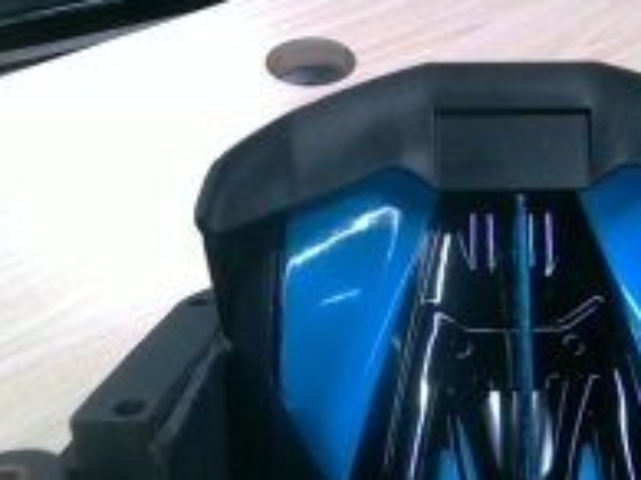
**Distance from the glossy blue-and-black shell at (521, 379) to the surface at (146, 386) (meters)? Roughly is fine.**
0.04 meters

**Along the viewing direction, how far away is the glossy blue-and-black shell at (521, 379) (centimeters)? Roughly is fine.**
7 centimeters

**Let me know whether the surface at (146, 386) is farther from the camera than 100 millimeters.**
no

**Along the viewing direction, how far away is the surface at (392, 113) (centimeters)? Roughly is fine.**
8 centimeters

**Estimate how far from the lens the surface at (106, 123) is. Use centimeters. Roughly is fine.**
37 centimeters

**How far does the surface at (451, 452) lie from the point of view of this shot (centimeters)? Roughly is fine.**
7 centimeters

